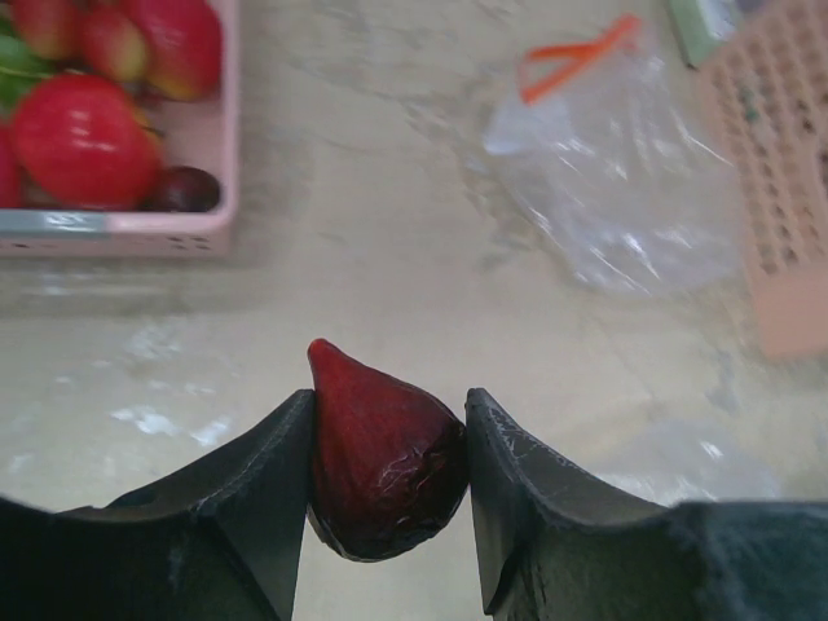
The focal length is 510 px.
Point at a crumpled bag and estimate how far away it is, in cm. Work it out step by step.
Location: (621, 181)
Edges: (533, 220), (693, 126)
Span in the image = sqrt((693 - 533)**2 + (220 - 126)**2) = 186 px
True span ~ 16.7 cm
Distance = focal length * true span / span in the image = 510 * 16.7 / 186 = 45.8 cm
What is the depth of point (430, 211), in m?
0.41
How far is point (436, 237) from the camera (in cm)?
40.8
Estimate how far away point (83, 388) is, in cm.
31.3
